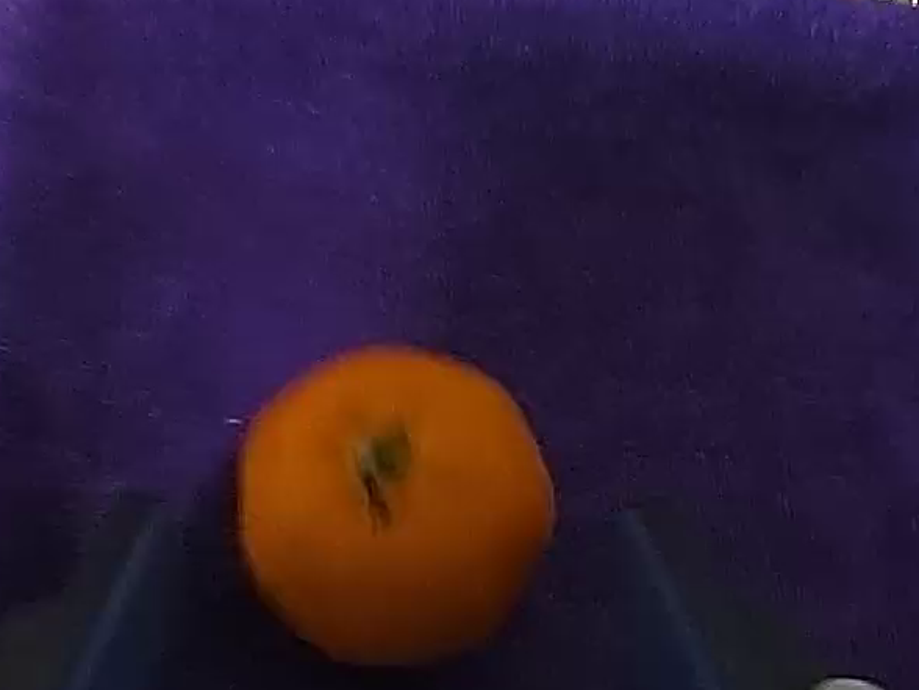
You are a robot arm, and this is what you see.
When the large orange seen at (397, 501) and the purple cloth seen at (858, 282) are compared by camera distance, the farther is the purple cloth.
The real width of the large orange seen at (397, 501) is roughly 0.039 meters.
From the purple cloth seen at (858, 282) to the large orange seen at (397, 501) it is 0.120 meters.
